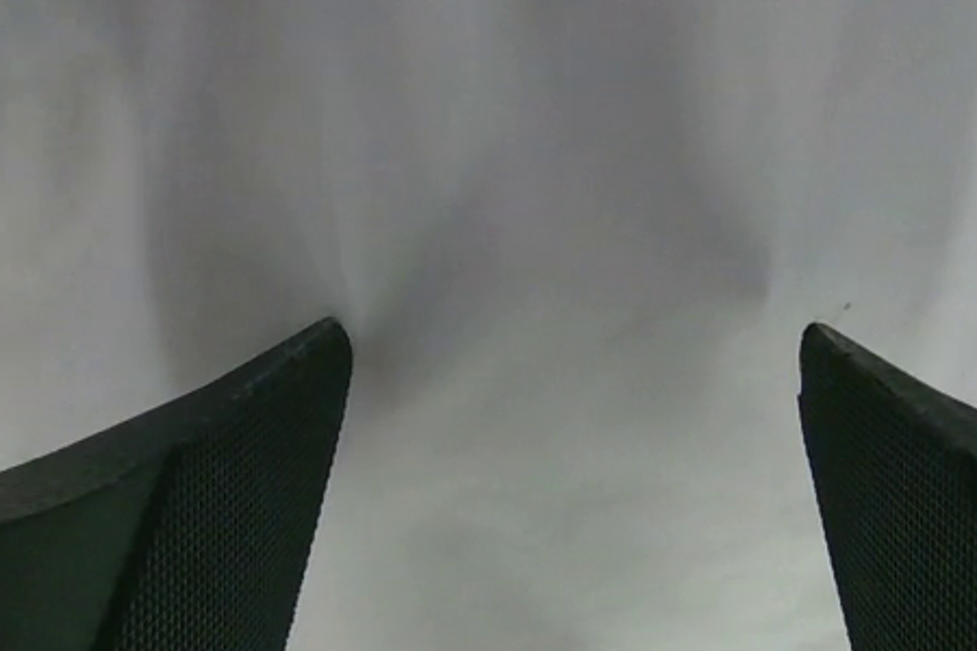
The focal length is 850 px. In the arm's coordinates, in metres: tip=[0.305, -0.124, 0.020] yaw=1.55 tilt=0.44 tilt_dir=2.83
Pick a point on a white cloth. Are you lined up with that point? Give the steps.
White cloth: at (578, 53)
Spot straight below the gripper: (562, 319)
Error right in the picture ≈ 0.002 m
Error up in the picture ≈ 0.050 m
Picture right, in the arm's axes = (cos(yaw), sin(yaw)) = (cos(1.55), sin(1.55)) = (0.021, 1.000)
Picture up, in the arm's axes = (-sin(yaw), cos(yaw)) = (-1.000, 0.021)
Move = error right × picture right + error up × picture up = 0.002 × (0.021, 1.000) + 0.050 × (-1.000, 0.021) = (-0.050, 0.003) m
New position = tip + move = (0.305, -0.124) + (-0.050, 0.003) = (0.255, -0.121) m
Length of the move = √((-0.050)² + 0.003²) = 0.050 m
Lined up (within 0.02 m)? 0.050 ≥ 0.02, so no
